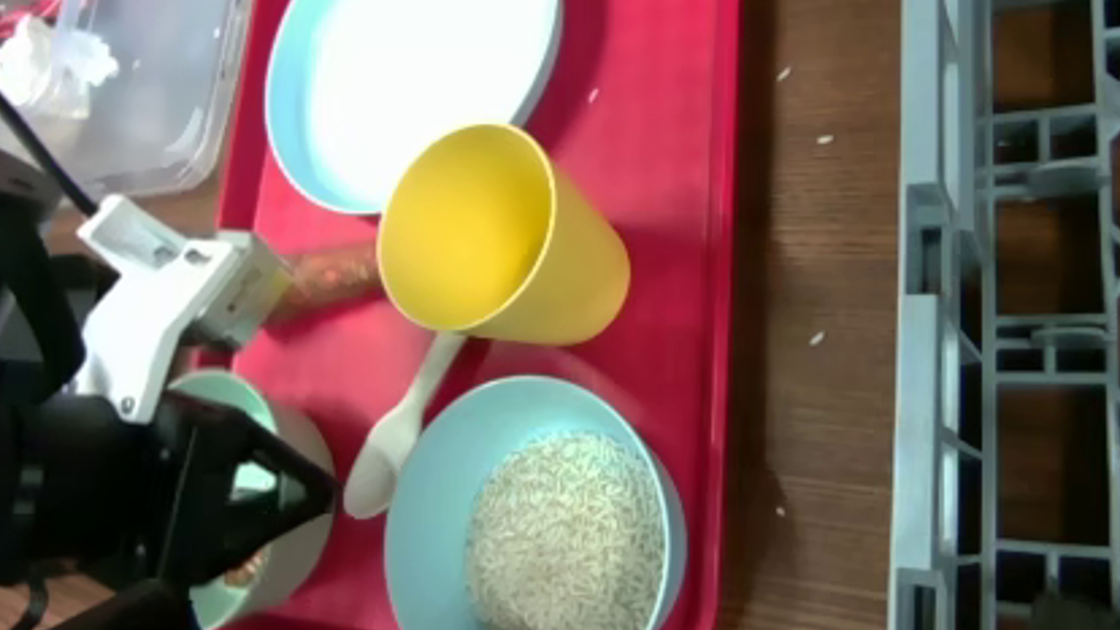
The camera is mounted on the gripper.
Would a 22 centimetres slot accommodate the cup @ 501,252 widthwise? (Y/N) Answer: Y
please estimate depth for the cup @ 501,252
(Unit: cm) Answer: 35.6 centimetres
